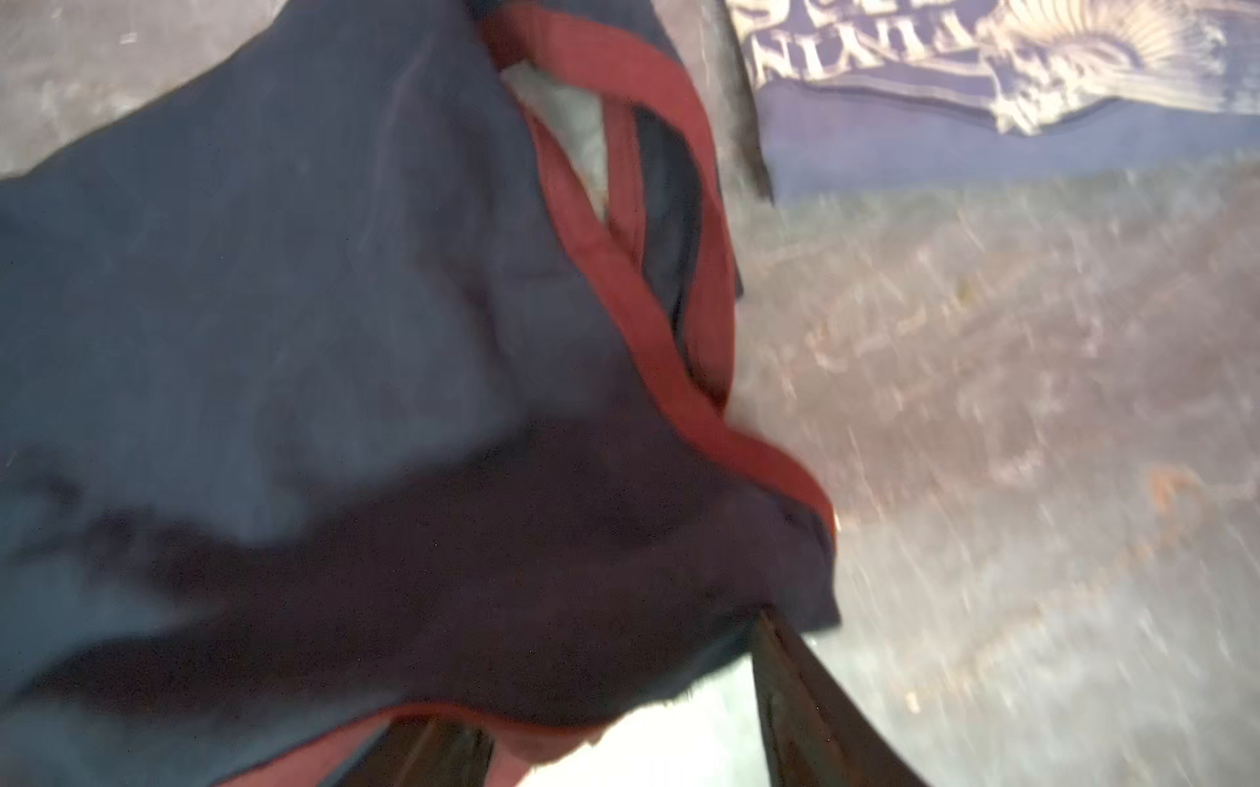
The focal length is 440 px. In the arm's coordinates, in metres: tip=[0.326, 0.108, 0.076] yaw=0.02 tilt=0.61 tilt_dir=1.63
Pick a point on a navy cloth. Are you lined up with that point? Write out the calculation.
Navy cloth: at (356, 490)
Where the gripper would land if it went straight down: (621, 560)
Offset right in the picture ≈ -0.092 m
Offset up in the picture ≈ 0.024 m
Picture right, in the arm's axes = (cos(yaw), sin(yaw)) = (cos(0.02), sin(0.02)) = (1.000, 0.020)
Picture up, in the arm's axes = (-sin(yaw), cos(yaw)) = (-0.020, 1.000)
Move = offset right × picture right + offset up × picture up = -0.092 × (1.000, 0.020) + 0.024 × (-0.020, 1.000) = (-0.092, 0.022) m
Target = tip + move = (0.326, 0.108) + (-0.092, 0.022) = (0.234, 0.130) m
Length of the move = √((-0.092)² + 0.022²) = 0.095 m
Lined up (within 0.02 m)? 0.095 ≥ 0.02, so no
